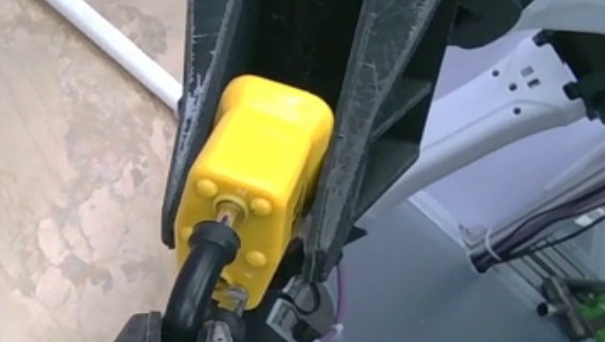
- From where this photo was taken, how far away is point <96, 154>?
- 67.2 cm
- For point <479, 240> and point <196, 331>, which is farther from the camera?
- point <479, 240>
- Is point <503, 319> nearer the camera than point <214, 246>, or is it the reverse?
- point <214, 246>
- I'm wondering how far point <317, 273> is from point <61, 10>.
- 62.9 cm
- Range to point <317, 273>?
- 17.9 cm
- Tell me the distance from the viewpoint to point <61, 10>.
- 72.4 cm
